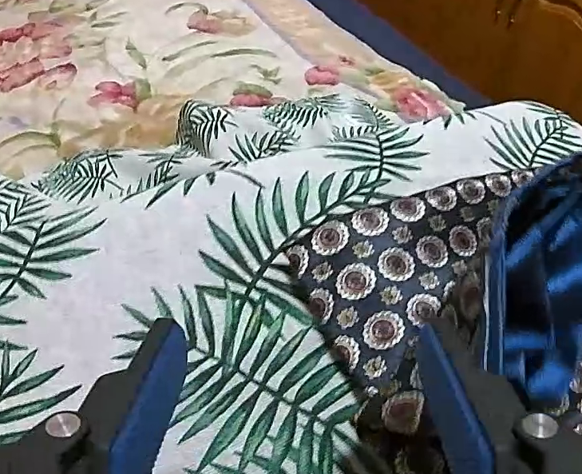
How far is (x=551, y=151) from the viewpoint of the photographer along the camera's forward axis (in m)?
0.33

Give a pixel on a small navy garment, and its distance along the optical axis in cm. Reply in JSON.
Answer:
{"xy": [394, 264], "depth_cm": 21.4}

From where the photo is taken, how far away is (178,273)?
0.704 ft

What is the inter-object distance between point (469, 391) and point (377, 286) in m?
0.12

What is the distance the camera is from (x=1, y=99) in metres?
0.71

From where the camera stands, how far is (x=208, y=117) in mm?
657

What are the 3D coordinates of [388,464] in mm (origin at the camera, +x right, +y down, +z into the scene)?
(36, 86, 169)

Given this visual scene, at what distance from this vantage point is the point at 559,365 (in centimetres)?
15.8

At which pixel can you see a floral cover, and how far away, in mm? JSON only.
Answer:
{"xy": [75, 56], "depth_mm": 831}

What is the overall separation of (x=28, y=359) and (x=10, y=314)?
0.078ft

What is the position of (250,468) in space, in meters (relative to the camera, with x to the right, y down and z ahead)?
(-0.015, 0.083, 0.163)

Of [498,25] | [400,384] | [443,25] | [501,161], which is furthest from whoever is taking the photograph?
[443,25]

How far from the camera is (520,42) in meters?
1.27

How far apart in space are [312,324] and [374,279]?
33mm

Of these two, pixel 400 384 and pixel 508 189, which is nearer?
pixel 400 384

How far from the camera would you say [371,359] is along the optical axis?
19.2 cm

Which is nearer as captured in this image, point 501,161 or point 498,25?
point 501,161

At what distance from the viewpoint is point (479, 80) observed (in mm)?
1454

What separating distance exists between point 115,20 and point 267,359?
3.213 feet

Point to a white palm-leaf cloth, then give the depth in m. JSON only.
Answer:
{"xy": [35, 296], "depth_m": 0.193}
